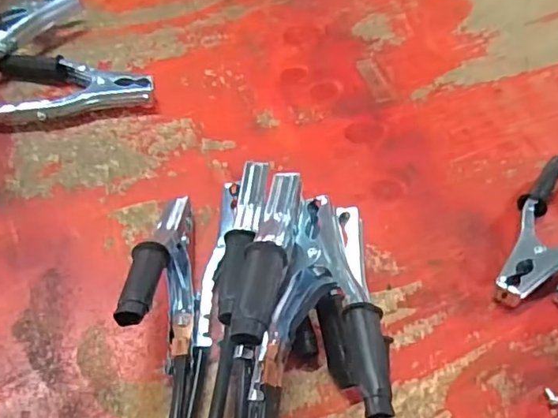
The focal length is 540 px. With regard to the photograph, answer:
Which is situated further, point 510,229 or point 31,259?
point 510,229

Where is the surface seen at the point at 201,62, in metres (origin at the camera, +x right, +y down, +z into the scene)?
(-0.078, -0.143, 0.541)

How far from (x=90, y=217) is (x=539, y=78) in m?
0.470

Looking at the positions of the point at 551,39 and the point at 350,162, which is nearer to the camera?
the point at 350,162

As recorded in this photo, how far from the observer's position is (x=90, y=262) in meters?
0.391

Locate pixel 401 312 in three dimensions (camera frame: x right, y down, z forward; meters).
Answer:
(0.089, 0.077, 0.400)

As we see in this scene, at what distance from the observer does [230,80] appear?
0.529 m

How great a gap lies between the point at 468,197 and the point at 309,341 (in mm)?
208

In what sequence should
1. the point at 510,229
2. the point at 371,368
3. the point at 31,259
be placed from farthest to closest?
the point at 510,229 → the point at 31,259 → the point at 371,368

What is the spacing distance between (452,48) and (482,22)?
6.6 centimetres

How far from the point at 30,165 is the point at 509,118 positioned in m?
0.443

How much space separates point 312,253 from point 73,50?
347mm

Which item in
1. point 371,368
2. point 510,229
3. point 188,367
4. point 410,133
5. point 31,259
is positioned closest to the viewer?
point 371,368

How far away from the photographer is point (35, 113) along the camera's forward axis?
1.504 ft

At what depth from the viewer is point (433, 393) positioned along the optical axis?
365 mm

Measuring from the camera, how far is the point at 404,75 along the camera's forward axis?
0.563 m

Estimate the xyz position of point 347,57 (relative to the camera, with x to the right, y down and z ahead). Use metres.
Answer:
(0.068, -0.152, 0.570)

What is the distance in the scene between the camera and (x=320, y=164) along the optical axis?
1.572 feet

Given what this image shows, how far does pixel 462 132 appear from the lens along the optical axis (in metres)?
0.525

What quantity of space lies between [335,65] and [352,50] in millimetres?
32

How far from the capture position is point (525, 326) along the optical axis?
40.7 cm

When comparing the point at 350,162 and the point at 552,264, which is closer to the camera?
the point at 552,264

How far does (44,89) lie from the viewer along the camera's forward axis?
499 millimetres
